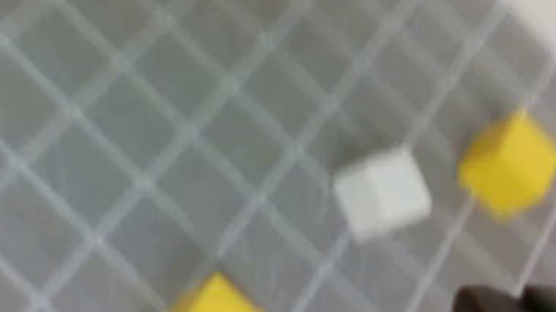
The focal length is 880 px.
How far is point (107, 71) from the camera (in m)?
0.44
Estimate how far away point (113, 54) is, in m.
0.44
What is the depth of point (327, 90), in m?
0.50
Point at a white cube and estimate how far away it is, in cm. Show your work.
Position in the image: (381, 191)
Opposite edges: (342, 211), (422, 176)
Size in pixels = √((422 - 342)² + (211 - 176)²) = 87 px
True size ≈ 4.5 cm
Depth = focal length × true size / size in pixels = 880 × 4.5 / 87 = 45.5 cm
